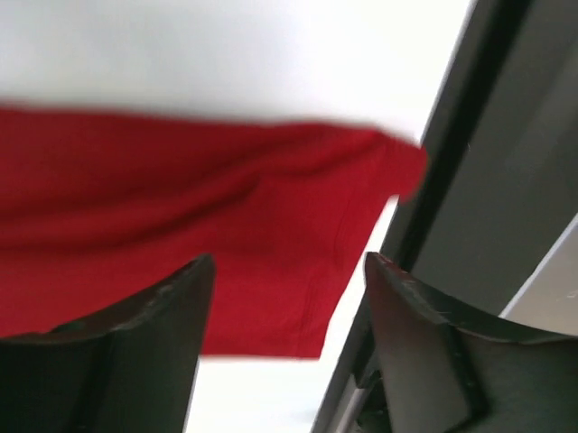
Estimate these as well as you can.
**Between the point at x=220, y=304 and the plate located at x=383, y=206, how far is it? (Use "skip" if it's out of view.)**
skip

